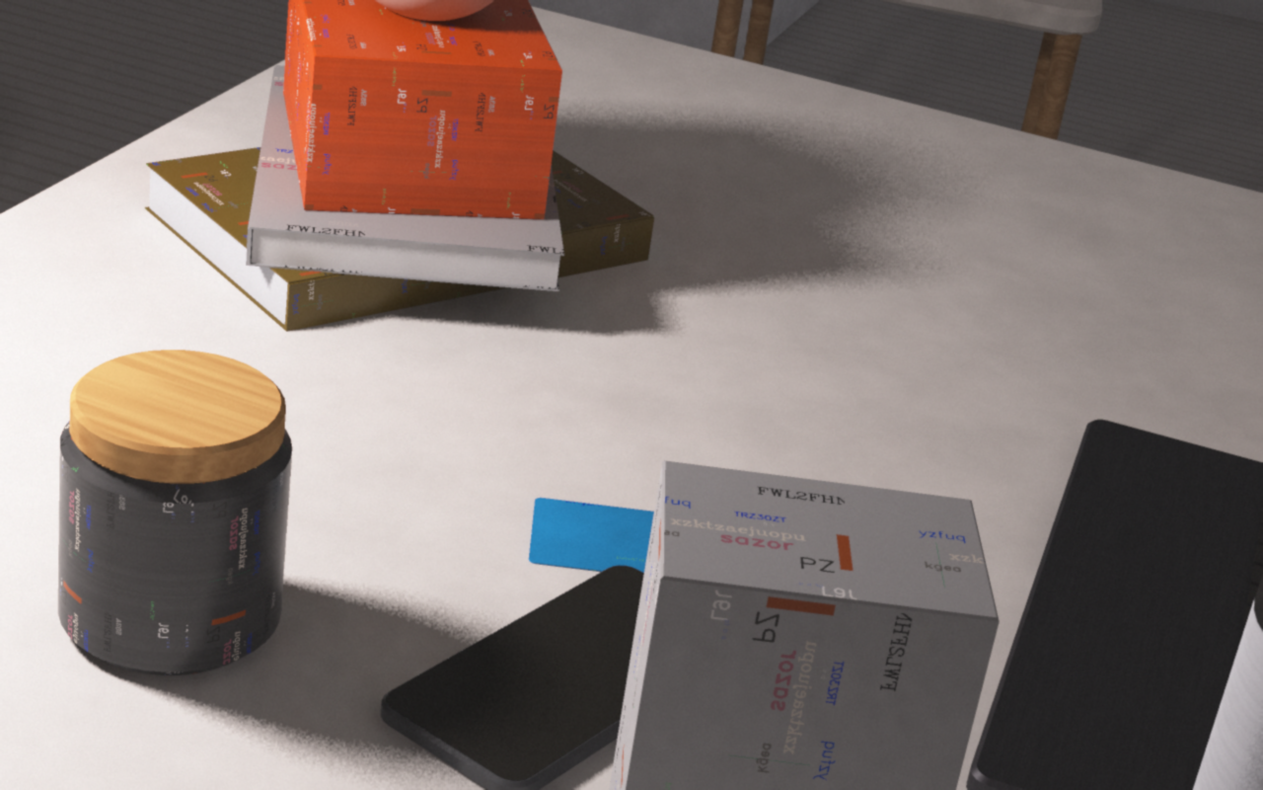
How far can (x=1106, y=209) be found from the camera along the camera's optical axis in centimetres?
137.2

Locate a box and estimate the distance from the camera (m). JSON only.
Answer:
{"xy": [420, 110], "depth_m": 1.076}

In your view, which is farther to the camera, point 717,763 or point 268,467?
point 268,467

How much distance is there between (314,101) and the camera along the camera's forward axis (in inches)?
41.84

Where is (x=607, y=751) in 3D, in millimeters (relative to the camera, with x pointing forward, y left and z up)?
(814, 9, -134)

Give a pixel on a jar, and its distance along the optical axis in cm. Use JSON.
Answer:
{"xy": [173, 512], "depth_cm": 77.8}

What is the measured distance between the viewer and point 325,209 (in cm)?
109.2

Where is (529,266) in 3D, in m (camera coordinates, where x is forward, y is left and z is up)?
(1.091, 0.051, 0.065)

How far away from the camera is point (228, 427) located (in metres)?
0.790

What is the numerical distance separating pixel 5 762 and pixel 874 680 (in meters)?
0.327

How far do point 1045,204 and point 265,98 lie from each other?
1.615ft

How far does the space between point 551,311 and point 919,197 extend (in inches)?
12.43

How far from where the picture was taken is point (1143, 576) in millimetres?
957

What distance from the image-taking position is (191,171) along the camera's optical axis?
1167 millimetres

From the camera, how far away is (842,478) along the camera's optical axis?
1.022 m

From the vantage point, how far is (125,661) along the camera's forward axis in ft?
2.656

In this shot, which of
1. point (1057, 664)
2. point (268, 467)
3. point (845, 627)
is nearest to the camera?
point (845, 627)

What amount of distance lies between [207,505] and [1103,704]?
36.1 cm

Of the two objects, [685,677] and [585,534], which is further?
[585,534]
